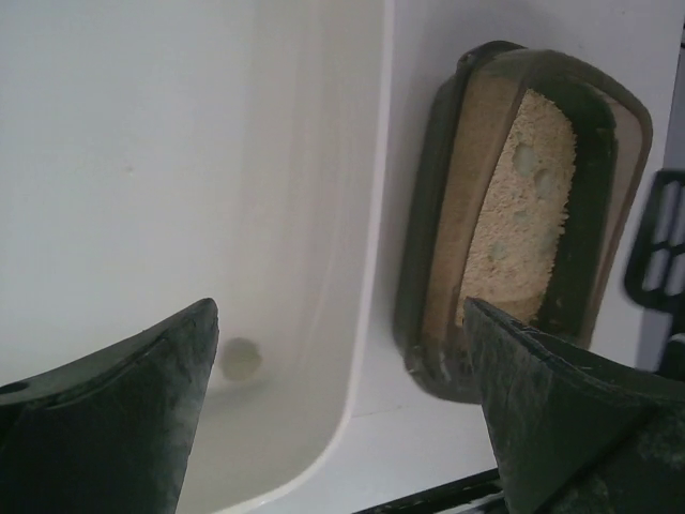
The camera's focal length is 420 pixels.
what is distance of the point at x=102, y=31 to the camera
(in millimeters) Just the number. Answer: 289
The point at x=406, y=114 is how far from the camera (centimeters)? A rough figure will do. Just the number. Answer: 42
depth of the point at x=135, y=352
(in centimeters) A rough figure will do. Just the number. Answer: 10
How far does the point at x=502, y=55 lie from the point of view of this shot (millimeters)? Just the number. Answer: 369
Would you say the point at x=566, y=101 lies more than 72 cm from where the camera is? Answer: Nope.
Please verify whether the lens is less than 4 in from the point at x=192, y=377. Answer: Nope.
